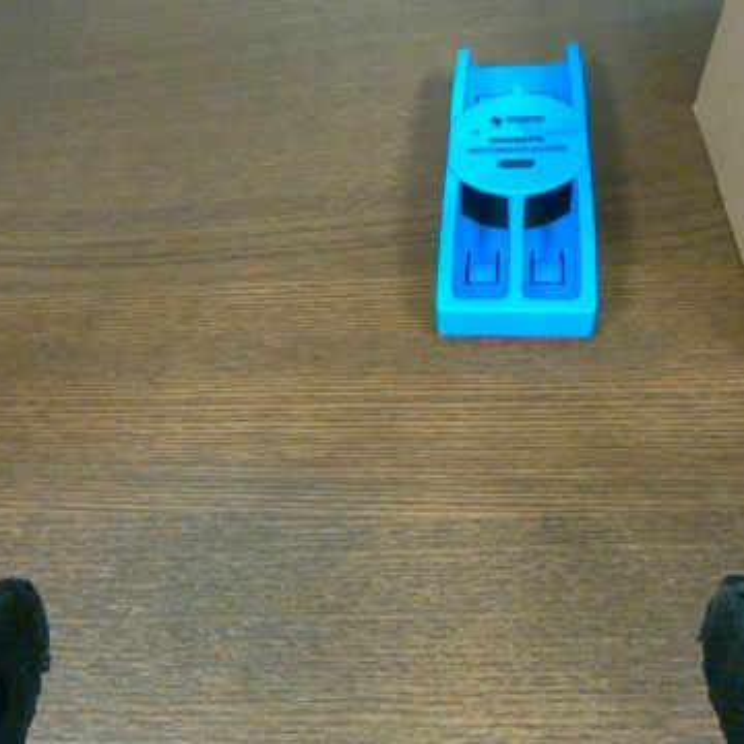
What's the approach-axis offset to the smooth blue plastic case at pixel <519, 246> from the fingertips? 15.3 centimeters
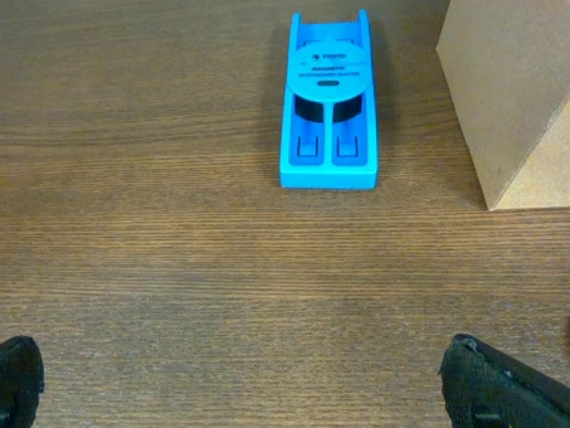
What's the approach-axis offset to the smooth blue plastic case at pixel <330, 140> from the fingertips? 15.0 centimeters
